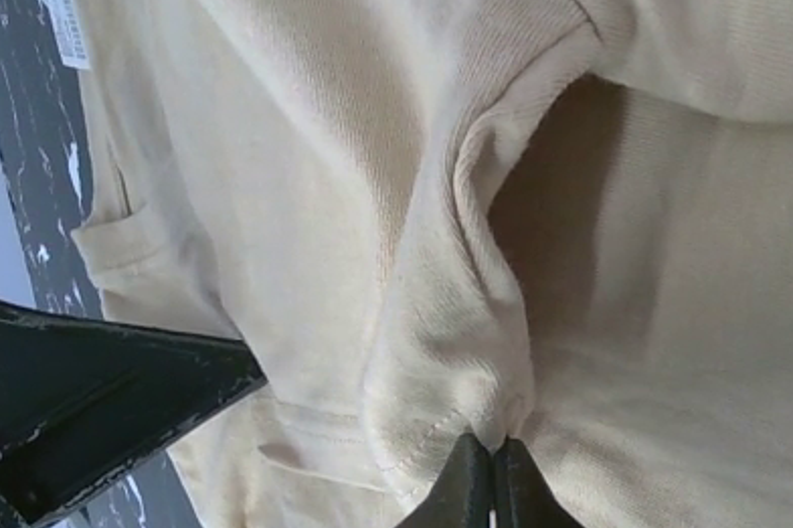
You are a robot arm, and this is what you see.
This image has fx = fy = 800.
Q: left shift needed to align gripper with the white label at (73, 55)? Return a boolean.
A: true
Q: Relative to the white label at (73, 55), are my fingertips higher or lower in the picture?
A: lower
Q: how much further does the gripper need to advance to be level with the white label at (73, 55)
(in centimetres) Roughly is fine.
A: 18 centimetres
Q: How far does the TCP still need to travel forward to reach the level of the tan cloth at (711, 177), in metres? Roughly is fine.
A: 0.02 metres
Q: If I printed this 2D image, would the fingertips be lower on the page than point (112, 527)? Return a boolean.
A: false
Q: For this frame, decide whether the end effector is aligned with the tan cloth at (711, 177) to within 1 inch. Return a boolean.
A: false
